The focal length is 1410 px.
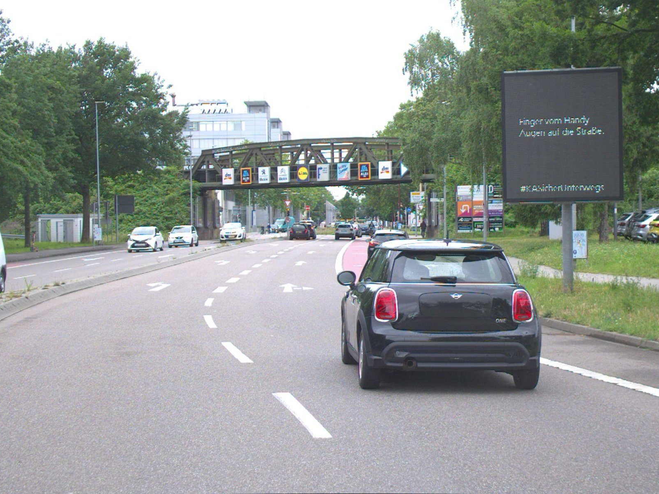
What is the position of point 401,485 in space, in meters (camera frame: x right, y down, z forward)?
(0.43, 1.42, 8.44)

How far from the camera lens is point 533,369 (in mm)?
12319

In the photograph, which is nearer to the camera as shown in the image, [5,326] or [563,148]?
[5,326]

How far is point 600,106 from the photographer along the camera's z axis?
1128 inches

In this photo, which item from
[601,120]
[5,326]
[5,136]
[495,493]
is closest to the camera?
[495,493]

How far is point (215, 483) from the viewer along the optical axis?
845 cm

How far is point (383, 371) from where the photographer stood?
1233 centimetres

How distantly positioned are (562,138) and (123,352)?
1386cm

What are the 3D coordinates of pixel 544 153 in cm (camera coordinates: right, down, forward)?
(443, -191, 2901)

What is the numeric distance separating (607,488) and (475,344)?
3.81 meters

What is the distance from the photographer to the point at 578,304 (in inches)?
970

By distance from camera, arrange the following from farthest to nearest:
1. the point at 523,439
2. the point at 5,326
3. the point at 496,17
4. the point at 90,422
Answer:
the point at 496,17, the point at 5,326, the point at 90,422, the point at 523,439

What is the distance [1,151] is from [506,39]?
28.7m

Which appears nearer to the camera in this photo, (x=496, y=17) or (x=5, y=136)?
(x=496, y=17)

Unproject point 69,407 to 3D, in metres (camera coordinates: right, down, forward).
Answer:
(-2.21, 1.36, 12.05)

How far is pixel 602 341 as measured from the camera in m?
19.7

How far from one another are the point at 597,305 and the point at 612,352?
6977 mm

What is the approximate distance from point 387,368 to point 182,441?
273cm

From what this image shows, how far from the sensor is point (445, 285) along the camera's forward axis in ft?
40.9

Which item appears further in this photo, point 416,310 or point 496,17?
point 496,17

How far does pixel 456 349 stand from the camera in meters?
12.2

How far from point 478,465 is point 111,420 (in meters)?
3.48

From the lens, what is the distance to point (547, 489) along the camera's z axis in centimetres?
838
